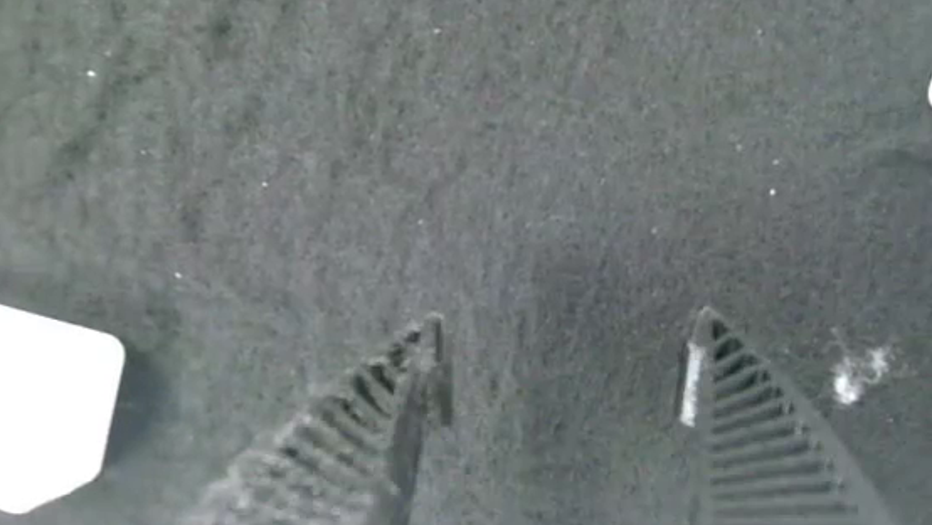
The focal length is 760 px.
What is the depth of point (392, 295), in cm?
14.6
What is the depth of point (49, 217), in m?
0.151
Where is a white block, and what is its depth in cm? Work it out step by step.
Location: (54, 371)
Opposite edges: (57, 322), (57, 497)
Size in the image = 497 − 322 = 175 px
Physical size ≈ 3.5 cm
Depth = focal length × physical size / size in the image = 760 × 3.5 / 175 = 15.2 cm
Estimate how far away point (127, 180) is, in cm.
14.9
